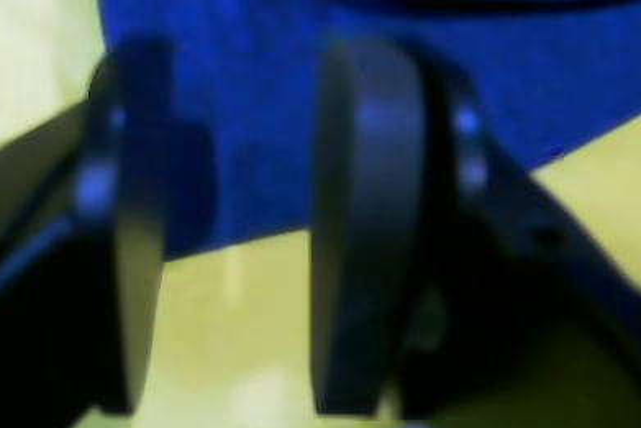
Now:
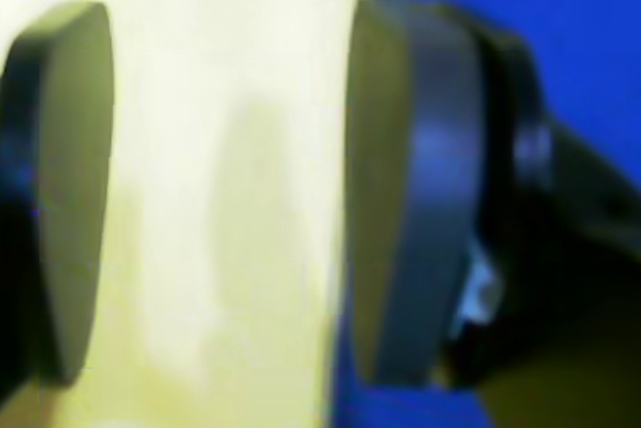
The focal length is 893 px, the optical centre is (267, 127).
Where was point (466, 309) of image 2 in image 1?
on the gripper
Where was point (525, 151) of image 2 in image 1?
on the gripper
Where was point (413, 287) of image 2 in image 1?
on the gripper
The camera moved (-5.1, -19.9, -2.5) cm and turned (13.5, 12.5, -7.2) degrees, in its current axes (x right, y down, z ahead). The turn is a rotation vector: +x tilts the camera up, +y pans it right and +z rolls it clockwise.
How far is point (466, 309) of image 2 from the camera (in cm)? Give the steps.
Match in image 1: it moves with the camera, so can't triangulate
Depth ~ 9.1 cm
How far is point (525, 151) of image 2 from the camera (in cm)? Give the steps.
Match in image 1: it moves with the camera, so can't triangulate
Depth ~ 8.6 cm
